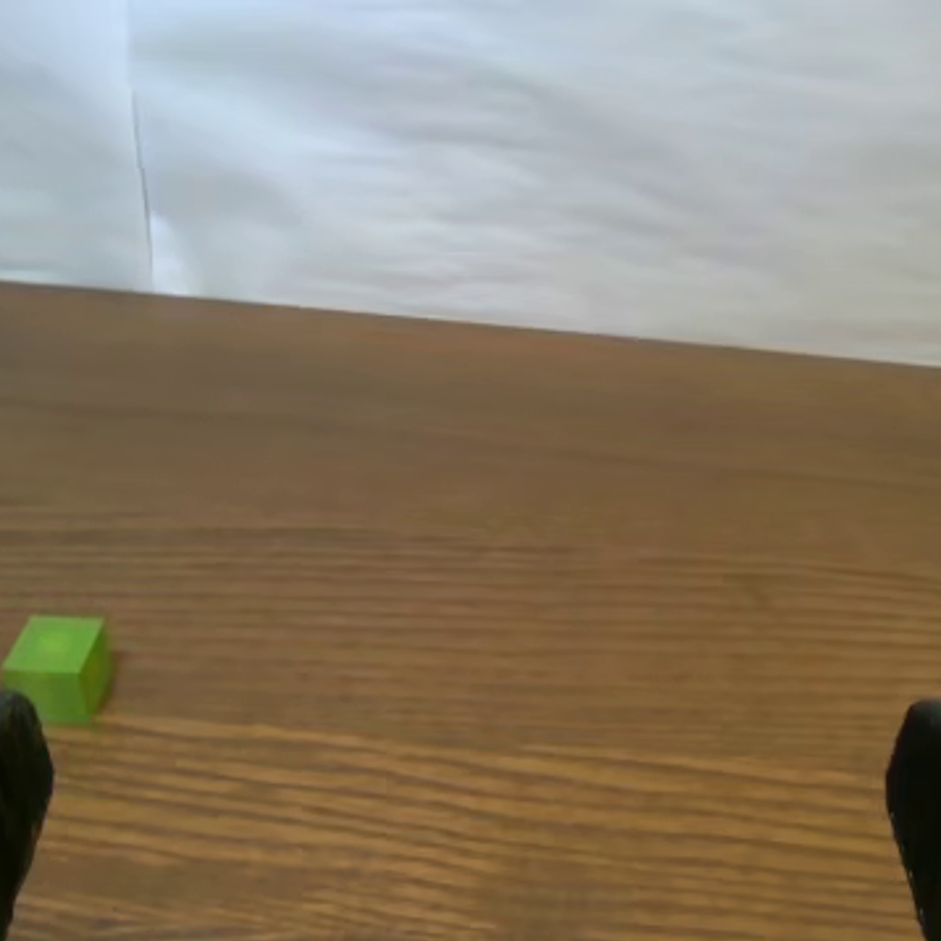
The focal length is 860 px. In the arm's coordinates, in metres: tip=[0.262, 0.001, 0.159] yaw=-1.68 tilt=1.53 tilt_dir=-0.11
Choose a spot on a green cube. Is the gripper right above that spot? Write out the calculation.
Green cube: pixel (56, 668)
Spot straight below the gripper: below the image
Gap right in the image ≈ -0.132 m
Gap up in the image ≈ 0.149 m
Image right, in the arm's axes = (cos(yaw), sin(yaw)) = (cos(-1.68), sin(-1.68)) = (-0.109, -0.994)
Image up, in the arm's axes = (-sin(yaw), cos(yaw)) = (0.994, -0.109)
Move = gap right * image right + gap up * image up = -0.132 * (-0.109, -0.994) + 0.149 * (0.994, -0.109) = (0.162, 0.115) m
Target = tip + move = (0.262, 0.001) + (0.162, 0.115) = (0.424, 0.116) m
Length of the move = sqrt(0.162^2 + 0.115^2) = 0.199 m
Lined up (within 0.02 m)? 0.199 >= 0.02, so no
